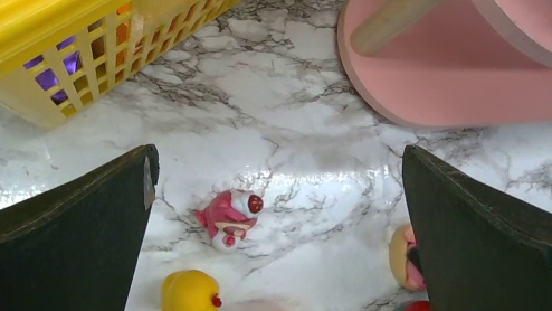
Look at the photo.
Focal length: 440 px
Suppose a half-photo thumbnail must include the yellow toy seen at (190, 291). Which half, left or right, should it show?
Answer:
left
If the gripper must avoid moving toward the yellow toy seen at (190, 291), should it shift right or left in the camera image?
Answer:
right
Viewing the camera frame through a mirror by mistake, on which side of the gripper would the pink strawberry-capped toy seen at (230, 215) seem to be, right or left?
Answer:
right
